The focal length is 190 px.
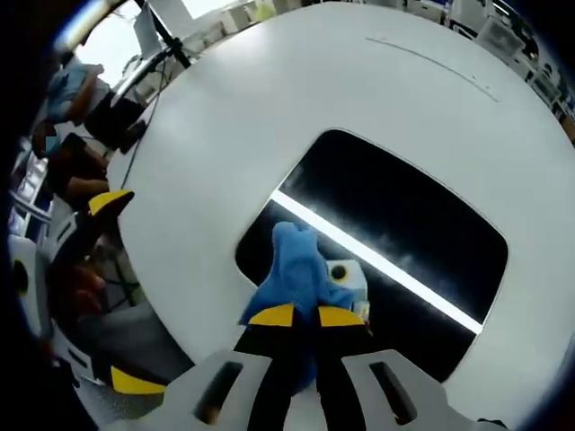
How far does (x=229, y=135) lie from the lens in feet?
0.665

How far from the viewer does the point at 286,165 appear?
172 mm

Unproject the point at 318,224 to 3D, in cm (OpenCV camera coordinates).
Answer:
(1.6, 0.4, 14.5)

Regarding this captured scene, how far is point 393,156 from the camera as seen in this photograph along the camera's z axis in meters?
0.147

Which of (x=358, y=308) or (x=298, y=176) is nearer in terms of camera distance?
(x=358, y=308)

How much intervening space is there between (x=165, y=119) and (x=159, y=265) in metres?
0.288

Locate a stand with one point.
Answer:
(173, 45)

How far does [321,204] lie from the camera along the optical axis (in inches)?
5.89

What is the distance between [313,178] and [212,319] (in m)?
0.158

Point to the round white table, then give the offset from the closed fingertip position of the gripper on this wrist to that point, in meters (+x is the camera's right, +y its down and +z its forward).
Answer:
(270, 98), offset (-0.047, -0.214, 0.081)

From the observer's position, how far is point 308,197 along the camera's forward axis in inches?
6.04

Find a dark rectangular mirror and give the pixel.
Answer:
(404, 224)

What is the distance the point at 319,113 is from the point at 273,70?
0.482 feet

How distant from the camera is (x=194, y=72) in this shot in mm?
325

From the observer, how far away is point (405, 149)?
152mm

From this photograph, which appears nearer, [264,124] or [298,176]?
[298,176]

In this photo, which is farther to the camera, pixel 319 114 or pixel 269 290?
pixel 319 114

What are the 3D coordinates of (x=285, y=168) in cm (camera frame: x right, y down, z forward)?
(-1.2, -4.8, 17.2)

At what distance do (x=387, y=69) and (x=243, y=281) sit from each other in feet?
1.084

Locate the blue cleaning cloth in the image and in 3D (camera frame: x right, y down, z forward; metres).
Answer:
[296,274], at (-0.001, 0.032, 0.108)

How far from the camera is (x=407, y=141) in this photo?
0.505 feet
